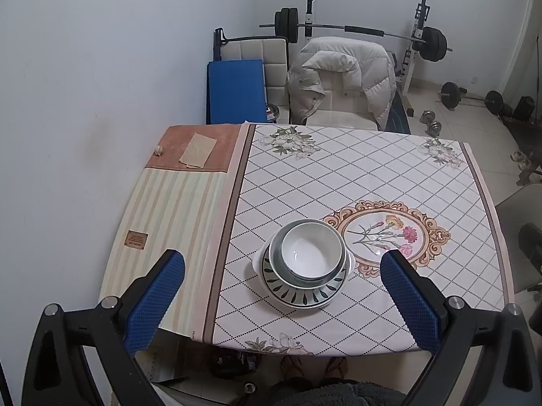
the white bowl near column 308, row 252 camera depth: 46.1 centimeters.
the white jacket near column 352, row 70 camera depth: 113.2 centimeters.
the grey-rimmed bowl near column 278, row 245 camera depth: 46.8 centimeters.
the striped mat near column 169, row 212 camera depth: 63.9 centimeters.
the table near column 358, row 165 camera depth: 71.0 centimeters.
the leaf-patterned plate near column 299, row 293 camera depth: 45.0 centimeters.
